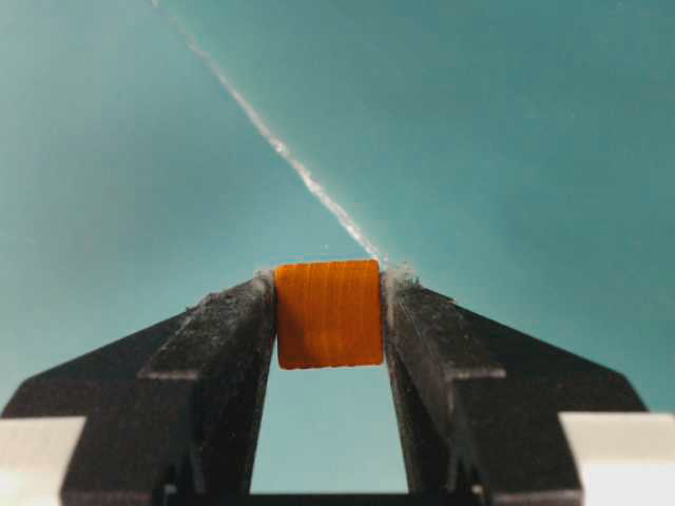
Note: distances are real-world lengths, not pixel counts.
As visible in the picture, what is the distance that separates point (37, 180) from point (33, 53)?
67mm

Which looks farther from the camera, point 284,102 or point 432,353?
point 284,102

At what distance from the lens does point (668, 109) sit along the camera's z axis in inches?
12.23

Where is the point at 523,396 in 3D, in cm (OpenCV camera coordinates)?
(2.3, 1.7, 8.5)

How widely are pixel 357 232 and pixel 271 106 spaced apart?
0.076 meters

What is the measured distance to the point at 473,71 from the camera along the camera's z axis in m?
0.323

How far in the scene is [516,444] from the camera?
78mm

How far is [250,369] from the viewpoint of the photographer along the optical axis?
4.79 inches

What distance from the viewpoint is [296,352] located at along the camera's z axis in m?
0.138

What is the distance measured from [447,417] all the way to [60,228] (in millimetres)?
283

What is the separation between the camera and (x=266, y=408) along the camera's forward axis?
31.9 cm

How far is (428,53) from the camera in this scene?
1.074 ft

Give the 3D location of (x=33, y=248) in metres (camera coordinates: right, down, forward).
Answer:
(-0.144, -0.007, 0.330)

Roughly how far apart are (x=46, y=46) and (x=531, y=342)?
0.321 metres

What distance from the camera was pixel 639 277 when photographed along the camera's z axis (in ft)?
1.003

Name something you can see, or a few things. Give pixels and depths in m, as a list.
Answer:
- block (328, 312): 0.138 m

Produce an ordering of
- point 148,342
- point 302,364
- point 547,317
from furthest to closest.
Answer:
point 547,317
point 302,364
point 148,342

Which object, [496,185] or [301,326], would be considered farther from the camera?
[496,185]
